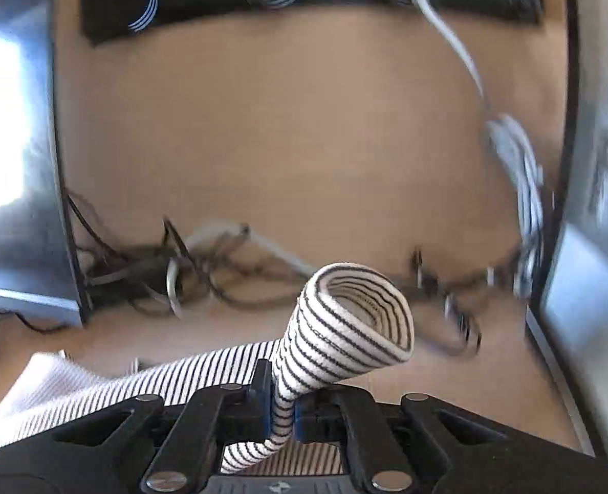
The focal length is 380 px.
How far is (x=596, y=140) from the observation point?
0.240m

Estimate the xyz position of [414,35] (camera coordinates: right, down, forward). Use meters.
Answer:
(0.105, -0.202, 0.313)

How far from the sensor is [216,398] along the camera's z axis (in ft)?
0.260

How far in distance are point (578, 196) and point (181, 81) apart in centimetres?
38.9

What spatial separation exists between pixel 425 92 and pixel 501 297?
0.746 ft

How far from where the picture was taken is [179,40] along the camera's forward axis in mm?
340

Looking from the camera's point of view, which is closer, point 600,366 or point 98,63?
point 600,366

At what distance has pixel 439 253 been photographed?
40.2 cm

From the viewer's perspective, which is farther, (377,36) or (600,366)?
(377,36)

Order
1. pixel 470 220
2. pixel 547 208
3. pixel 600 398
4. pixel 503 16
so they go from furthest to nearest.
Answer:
1. pixel 470 220
2. pixel 547 208
3. pixel 503 16
4. pixel 600 398

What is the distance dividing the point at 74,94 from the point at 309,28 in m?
0.277

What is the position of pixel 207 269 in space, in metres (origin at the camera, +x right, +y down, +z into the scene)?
(-0.091, 0.020, 0.354)

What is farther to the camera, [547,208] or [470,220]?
[470,220]

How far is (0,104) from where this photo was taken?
18.2cm

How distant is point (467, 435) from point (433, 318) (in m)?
0.307

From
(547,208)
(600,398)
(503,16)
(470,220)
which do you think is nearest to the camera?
(600,398)

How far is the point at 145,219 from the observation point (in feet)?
1.399

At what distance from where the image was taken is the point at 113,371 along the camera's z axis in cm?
29.4

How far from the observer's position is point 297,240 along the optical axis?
0.410 m

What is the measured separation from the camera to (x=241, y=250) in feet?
1.286

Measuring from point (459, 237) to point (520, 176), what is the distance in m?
0.097

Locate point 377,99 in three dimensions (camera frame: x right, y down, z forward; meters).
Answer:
(0.071, -0.143, 0.347)

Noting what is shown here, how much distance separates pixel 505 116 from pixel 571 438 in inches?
11.32
